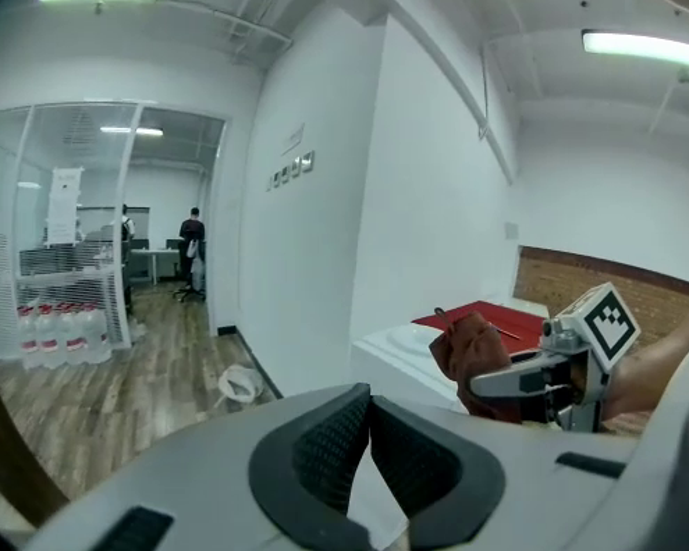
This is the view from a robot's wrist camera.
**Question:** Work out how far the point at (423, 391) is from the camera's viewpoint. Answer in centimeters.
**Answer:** 33.6 centimeters

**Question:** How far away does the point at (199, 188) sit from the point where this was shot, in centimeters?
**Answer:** 413.4 centimeters

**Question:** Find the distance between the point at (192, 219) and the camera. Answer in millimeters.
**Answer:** 3209 millimeters

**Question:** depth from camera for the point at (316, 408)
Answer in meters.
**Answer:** 0.075 meters

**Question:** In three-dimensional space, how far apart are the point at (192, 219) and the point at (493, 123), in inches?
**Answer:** 166.2 inches

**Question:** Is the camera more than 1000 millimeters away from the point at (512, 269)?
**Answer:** yes

